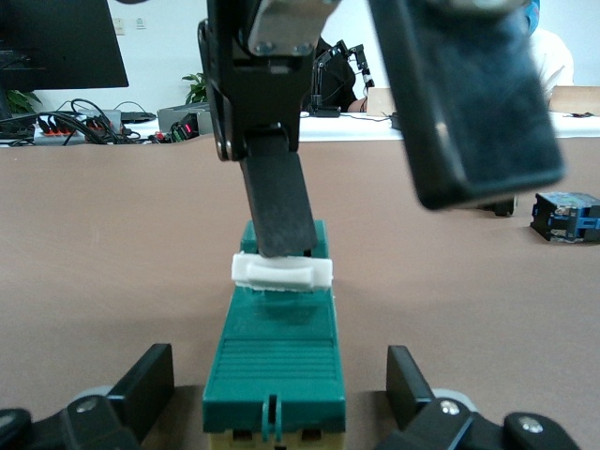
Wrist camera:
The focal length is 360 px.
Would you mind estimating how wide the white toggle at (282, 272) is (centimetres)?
Approximately 1.4 centimetres.

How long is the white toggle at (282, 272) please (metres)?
Approximately 0.042 metres.

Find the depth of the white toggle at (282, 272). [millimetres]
That's 145 millimetres.

